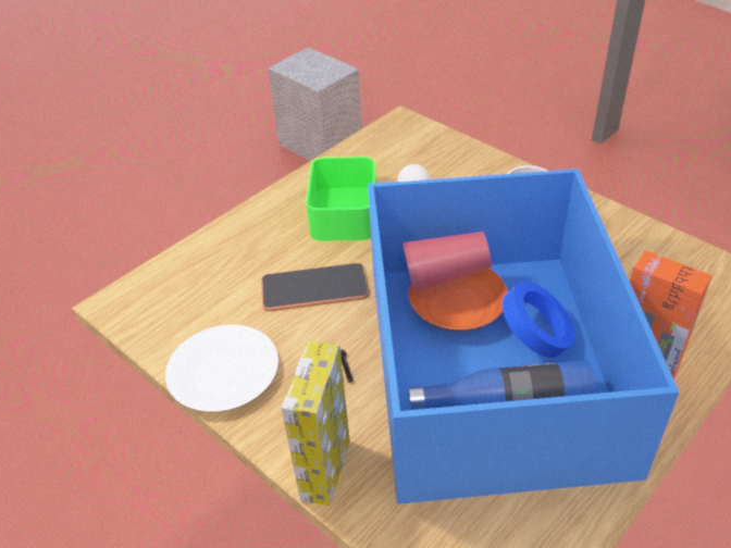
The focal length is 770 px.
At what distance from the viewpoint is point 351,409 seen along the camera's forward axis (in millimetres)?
1002

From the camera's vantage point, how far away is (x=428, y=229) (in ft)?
3.700

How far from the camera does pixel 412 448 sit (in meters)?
0.822

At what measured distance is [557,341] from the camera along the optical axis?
1007 mm

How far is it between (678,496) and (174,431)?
1.347 metres

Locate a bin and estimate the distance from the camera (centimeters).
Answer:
[339,191], 133.8 centimeters

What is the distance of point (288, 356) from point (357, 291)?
0.149 metres

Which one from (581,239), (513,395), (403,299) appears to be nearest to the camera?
(513,395)

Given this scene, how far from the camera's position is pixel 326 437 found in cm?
83.7

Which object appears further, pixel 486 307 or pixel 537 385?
pixel 486 307

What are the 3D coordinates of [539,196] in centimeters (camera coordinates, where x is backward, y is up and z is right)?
(-109.7, 11.2, 25.1)

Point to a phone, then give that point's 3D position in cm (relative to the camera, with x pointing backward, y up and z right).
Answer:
(313,287), at (-116.0, -2.0, -7.7)

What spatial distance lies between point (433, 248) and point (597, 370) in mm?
277

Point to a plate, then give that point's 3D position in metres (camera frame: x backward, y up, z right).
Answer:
(221, 368), at (-1.059, -0.129, -0.197)

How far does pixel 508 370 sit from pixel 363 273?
310 mm

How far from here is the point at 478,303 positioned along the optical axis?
3.672 ft

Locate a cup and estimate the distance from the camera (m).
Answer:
(446, 259), 1.050 m

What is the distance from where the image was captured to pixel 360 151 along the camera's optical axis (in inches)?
56.29

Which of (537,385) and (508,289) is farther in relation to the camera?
(508,289)

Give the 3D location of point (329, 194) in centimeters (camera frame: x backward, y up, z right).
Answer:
(-133.5, 13.9, -6.3)

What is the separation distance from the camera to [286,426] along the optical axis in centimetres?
80.6
